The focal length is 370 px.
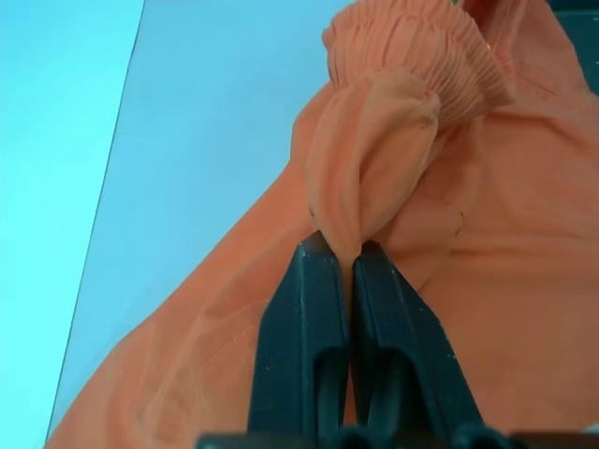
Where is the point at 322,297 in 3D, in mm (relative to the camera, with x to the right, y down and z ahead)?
(5, 14, 68)

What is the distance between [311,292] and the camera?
69 millimetres

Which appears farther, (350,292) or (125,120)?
(125,120)

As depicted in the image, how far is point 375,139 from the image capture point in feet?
0.287

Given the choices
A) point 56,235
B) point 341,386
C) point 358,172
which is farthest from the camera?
point 56,235

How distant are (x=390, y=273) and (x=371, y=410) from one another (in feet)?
0.084

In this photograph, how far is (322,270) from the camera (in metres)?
0.072

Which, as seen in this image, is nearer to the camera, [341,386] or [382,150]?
[341,386]

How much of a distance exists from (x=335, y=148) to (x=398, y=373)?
0.162 feet

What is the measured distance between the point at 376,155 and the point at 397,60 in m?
0.033

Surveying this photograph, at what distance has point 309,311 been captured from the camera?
0.066 meters

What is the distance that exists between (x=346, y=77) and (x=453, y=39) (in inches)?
1.21

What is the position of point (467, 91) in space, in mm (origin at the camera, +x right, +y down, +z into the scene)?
(51, -40, 110)

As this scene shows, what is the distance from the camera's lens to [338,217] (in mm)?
80

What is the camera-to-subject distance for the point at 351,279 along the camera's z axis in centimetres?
7.6

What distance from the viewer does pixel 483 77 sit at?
0.109 metres

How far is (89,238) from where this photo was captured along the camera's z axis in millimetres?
339

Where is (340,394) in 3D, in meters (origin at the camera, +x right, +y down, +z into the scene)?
(0.008, 0.030, 0.065)

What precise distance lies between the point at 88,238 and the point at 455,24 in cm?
34.4

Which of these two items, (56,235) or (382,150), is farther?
(56,235)

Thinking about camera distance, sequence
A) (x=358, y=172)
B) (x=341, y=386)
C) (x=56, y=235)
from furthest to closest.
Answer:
(x=56, y=235), (x=358, y=172), (x=341, y=386)

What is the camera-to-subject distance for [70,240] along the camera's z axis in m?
0.345
